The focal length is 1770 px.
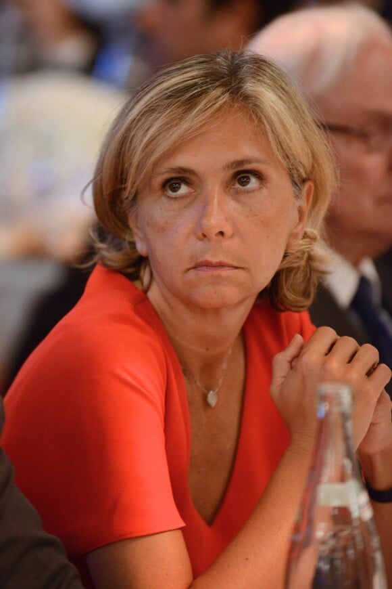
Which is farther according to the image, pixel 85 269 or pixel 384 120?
pixel 384 120

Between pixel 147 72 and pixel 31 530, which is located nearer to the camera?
pixel 31 530

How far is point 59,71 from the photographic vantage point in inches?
327

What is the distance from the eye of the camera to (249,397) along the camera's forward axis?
2967 mm

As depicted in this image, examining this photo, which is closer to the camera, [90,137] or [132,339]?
[132,339]

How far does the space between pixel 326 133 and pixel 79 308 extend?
1.72 ft

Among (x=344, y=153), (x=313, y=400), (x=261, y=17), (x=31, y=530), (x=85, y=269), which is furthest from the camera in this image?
(x=261, y=17)

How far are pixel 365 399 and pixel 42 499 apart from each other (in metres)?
0.49

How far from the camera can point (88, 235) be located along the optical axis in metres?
3.37

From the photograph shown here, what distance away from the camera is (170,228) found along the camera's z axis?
259 centimetres

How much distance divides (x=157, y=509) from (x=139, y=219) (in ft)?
1.92

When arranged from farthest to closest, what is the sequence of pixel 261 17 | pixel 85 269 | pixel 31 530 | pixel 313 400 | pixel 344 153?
pixel 261 17, pixel 344 153, pixel 85 269, pixel 313 400, pixel 31 530

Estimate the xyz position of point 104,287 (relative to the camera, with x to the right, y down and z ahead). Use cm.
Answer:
(-15, -1, 287)

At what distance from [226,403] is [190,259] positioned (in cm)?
50

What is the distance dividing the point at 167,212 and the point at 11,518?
28.3 inches

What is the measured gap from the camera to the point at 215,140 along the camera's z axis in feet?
8.28

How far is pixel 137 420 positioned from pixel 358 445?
1.20 feet

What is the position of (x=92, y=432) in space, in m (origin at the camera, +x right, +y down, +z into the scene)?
(-0.14, 0.19, 2.43)

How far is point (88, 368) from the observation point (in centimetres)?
249

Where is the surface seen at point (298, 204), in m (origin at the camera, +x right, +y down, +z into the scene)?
(0.16, -0.14, 2.79)

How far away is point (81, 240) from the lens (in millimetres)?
7238

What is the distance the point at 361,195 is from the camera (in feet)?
13.8

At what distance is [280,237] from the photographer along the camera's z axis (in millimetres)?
2697
